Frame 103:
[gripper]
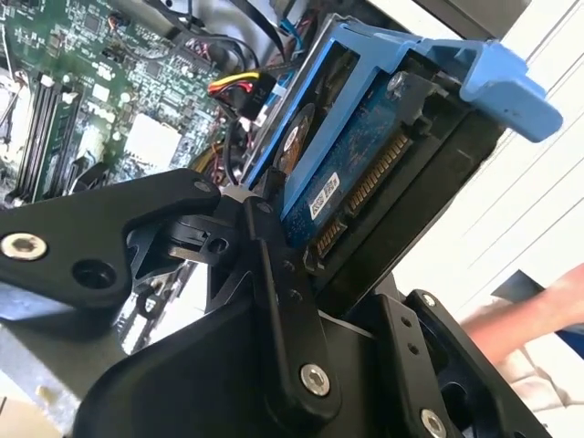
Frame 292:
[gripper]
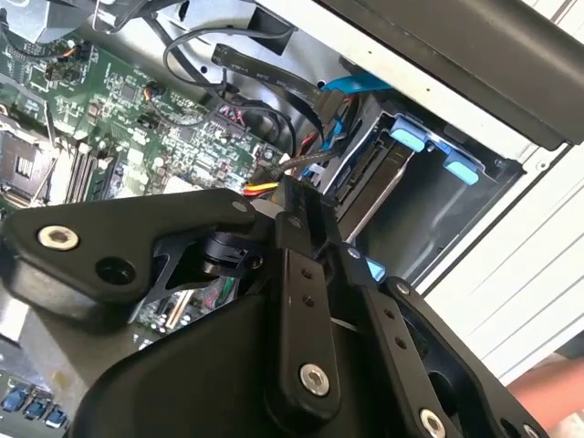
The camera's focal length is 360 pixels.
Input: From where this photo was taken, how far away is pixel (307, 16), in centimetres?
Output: I'd estimate 13.7 cm.
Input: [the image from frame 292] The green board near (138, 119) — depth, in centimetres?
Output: 32.2 cm or so.
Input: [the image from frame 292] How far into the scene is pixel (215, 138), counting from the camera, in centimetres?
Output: I'd say 32.1 cm.
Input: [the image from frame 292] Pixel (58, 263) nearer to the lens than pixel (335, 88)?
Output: Yes
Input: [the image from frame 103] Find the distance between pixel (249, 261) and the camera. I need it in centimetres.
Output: Somewhere near 9.5 cm.
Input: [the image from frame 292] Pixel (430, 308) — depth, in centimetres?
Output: Depth: 11.4 cm.
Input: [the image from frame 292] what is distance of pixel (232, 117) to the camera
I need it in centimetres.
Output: 30.6 cm from the camera.
